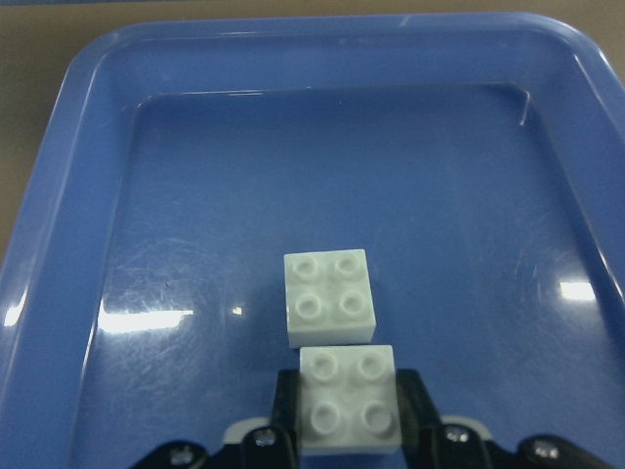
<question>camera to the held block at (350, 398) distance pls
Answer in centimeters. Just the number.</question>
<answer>15</answer>
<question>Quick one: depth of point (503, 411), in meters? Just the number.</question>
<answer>0.17</answer>
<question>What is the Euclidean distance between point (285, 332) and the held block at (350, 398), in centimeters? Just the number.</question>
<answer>4</answer>
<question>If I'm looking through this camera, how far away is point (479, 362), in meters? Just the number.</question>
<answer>0.18</answer>
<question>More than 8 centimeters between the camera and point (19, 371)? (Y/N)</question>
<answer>Y</answer>
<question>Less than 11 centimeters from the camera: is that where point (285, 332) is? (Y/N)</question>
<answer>N</answer>
